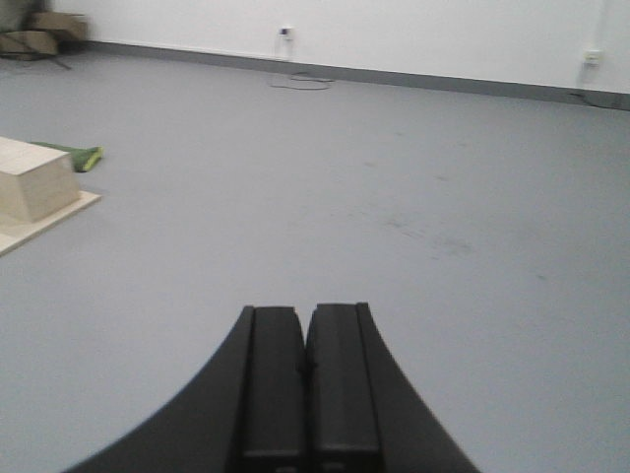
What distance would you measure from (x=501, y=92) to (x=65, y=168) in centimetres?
265.8

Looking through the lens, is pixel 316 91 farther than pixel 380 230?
Yes

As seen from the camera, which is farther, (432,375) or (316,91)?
(316,91)

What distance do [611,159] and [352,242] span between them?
1.39 metres

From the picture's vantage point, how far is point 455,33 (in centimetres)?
319.7

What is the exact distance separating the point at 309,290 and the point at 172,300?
1.350 feet

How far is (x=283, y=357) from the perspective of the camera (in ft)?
0.42

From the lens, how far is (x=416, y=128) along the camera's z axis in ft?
8.66

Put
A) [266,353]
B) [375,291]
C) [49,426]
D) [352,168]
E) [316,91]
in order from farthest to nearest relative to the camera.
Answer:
1. [316,91]
2. [352,168]
3. [375,291]
4. [49,426]
5. [266,353]

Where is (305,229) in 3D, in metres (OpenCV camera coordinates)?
(0.001, 0.048, 1.802)

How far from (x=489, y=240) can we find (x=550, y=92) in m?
1.89

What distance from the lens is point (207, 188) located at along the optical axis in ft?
6.89

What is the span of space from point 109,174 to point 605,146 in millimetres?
2351

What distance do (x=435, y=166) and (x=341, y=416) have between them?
7.305ft

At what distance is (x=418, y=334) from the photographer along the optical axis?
4.394 feet

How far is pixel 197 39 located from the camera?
4.07 metres

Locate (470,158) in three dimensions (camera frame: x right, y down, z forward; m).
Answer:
(0.769, -0.272, 2.305)

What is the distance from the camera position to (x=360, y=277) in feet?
5.10

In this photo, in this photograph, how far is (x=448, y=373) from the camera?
122.6cm

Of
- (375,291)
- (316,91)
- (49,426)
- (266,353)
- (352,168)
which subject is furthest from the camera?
(316,91)

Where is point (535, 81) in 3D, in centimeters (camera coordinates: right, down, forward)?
(146.7, -86.0, 315.7)

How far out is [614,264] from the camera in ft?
5.25

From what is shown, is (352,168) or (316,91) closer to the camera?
(352,168)
